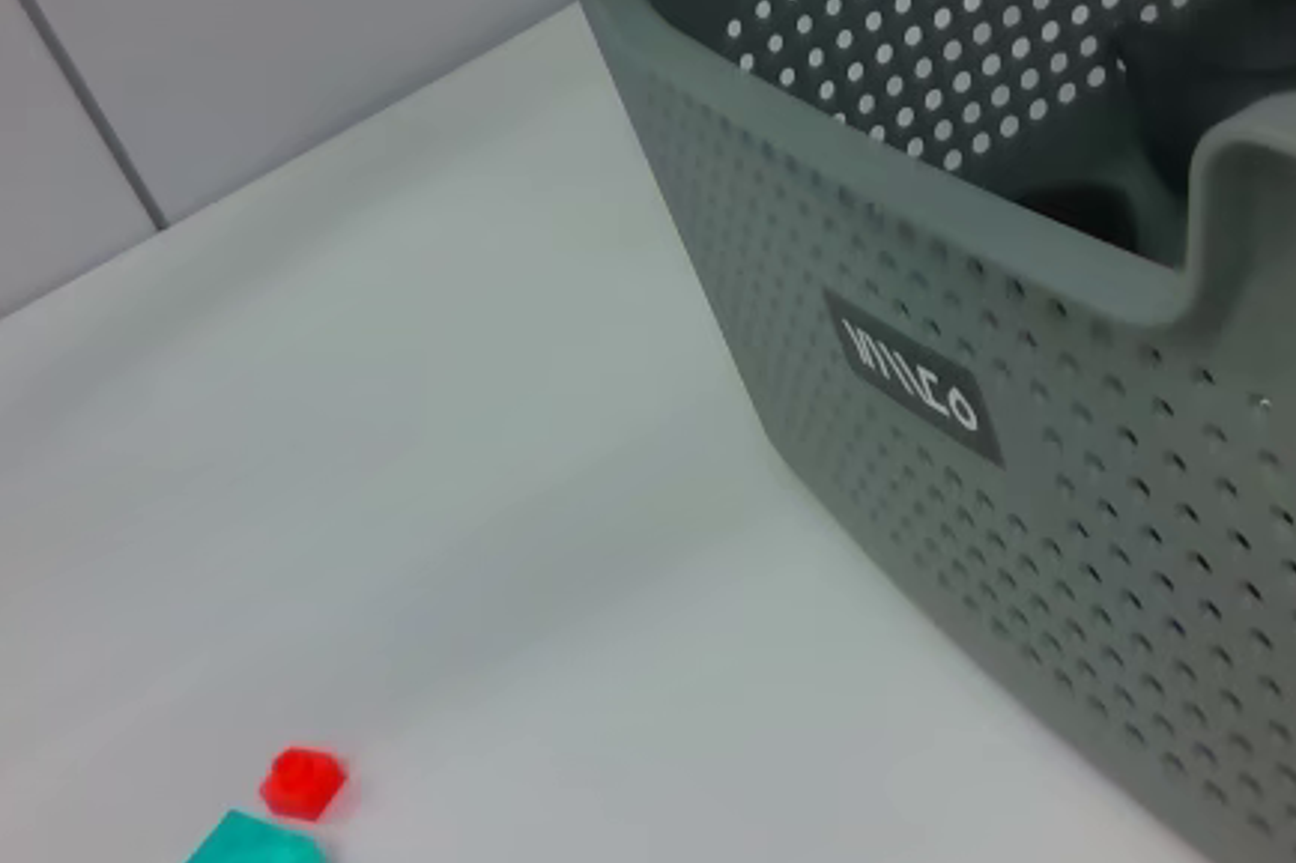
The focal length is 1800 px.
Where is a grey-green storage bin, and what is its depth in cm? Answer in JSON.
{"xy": [1192, 491], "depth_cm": 26.5}
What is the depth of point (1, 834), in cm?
50.9
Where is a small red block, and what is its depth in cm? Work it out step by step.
Location: (303, 780)
Endpoints: (287, 816), (319, 752)
Size in pixels = √((319 - 287)² + (816 - 752)²) = 72 px
Actual size ≈ 1.7 cm
Distance from the camera = focal length × actual size / size in pixels = 1800 × 1.7 / 72 = 42.5 cm
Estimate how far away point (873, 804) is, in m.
0.392
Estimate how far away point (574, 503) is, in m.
0.525
